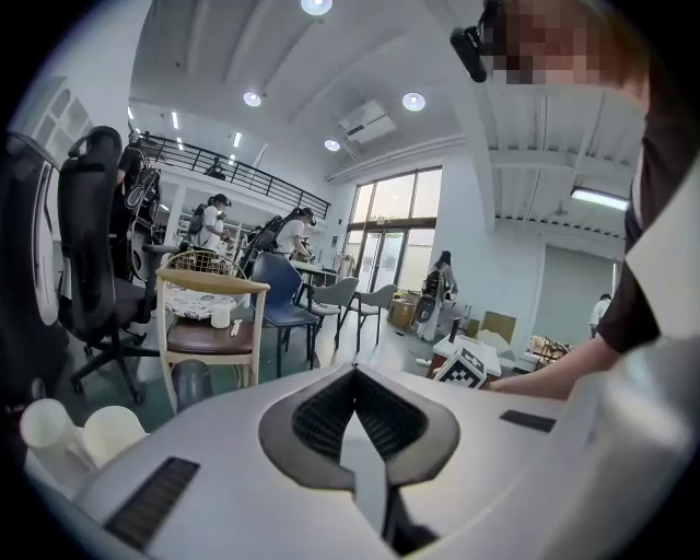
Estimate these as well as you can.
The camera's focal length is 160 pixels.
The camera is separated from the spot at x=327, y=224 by 640 cm.
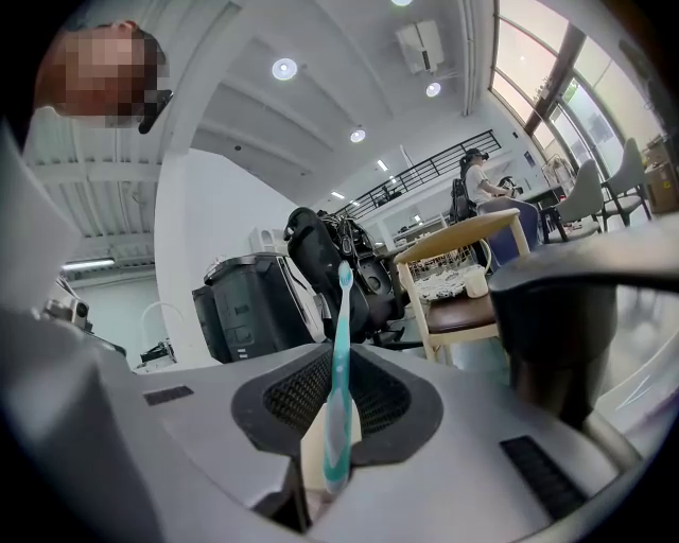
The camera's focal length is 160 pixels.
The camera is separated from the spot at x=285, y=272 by 121 cm.
